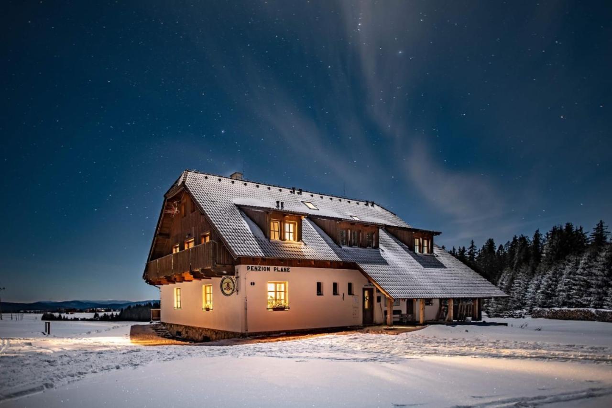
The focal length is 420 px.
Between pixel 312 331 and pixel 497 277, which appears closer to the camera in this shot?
pixel 312 331

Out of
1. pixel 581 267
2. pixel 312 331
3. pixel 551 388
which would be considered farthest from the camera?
pixel 581 267

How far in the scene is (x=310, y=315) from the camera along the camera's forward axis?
21172 mm

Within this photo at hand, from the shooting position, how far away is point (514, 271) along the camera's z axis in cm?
6266

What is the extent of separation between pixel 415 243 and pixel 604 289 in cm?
1957

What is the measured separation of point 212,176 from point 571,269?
35052 mm

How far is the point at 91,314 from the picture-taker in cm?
6184

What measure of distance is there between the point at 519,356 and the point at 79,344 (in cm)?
1521

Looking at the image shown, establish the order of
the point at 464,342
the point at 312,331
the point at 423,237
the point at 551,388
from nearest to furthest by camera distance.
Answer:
the point at 551,388 → the point at 464,342 → the point at 312,331 → the point at 423,237

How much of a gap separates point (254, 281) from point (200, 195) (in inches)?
233

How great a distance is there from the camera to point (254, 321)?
1944 cm

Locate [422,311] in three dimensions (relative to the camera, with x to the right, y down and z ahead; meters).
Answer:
(6.46, 5.94, 23.45)

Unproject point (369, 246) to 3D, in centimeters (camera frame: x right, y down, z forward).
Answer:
(394, 265, 2631)

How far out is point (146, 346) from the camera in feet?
49.2

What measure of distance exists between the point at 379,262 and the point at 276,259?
23.4 ft

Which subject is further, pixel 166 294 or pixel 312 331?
pixel 166 294

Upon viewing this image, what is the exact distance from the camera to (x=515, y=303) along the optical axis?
48.0 m

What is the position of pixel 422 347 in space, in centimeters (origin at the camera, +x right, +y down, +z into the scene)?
(367, 453, 1332)

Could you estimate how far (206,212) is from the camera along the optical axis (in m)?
21.0

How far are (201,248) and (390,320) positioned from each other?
34.1 feet

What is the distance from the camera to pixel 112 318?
4881 centimetres

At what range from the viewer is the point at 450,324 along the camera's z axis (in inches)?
874

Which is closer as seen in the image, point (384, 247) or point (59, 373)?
point (59, 373)
